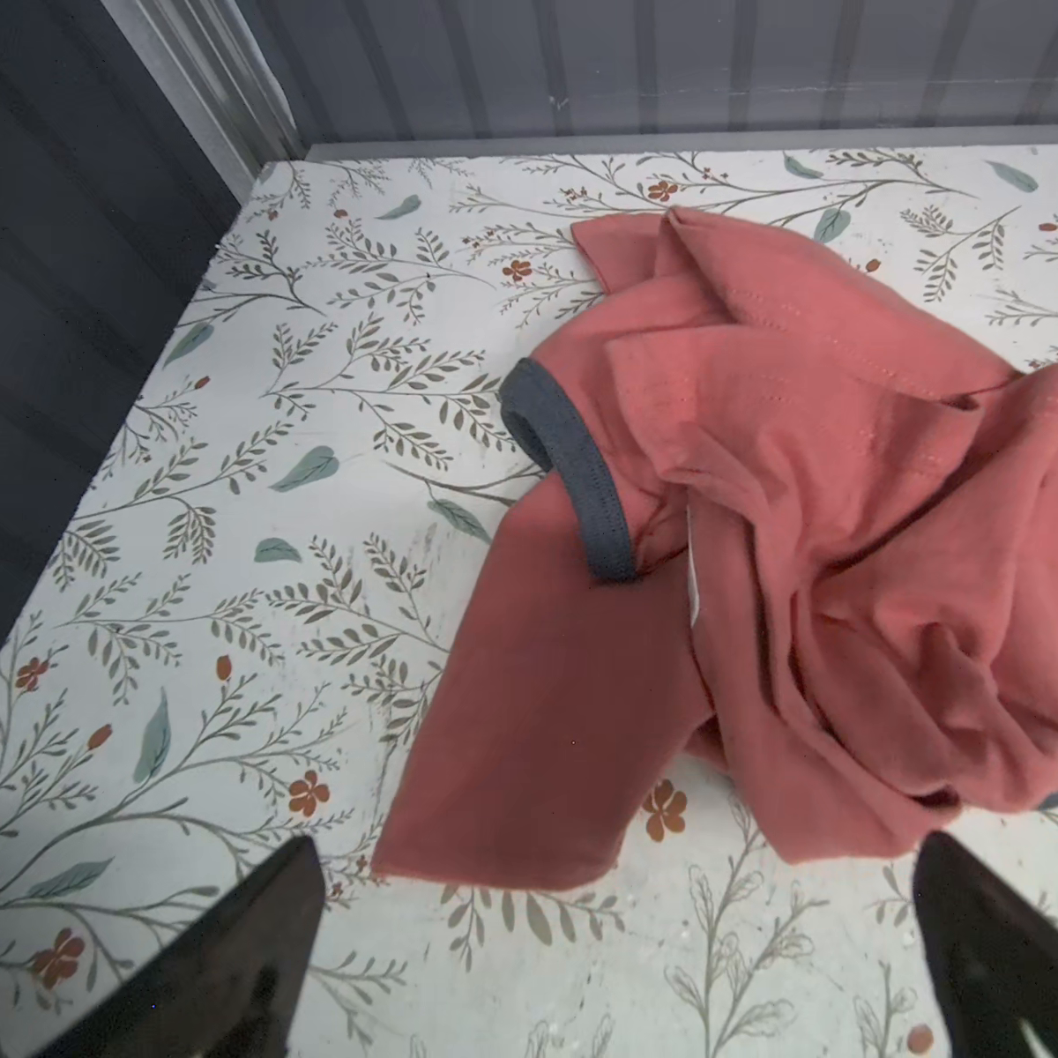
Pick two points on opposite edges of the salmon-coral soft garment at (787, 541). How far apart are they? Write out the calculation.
Actual size ≈ 18.2 cm
Opposite edges: (757, 225), (818, 857)
Apparent size = √((818 − 757)² + (857 − 225)²) = 635 px
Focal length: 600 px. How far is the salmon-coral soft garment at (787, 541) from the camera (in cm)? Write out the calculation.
Depth = focal length × actual size / apparent size = 600 × 18.2 / 635 = 17.2 cm
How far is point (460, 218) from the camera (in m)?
0.34
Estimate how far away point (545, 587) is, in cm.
21.9
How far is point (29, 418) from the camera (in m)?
0.29
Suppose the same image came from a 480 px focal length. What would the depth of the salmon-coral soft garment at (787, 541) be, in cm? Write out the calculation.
Depth = focal length × actual size / apparent size = 480 × 18.2 / 635 = 13.8 cm
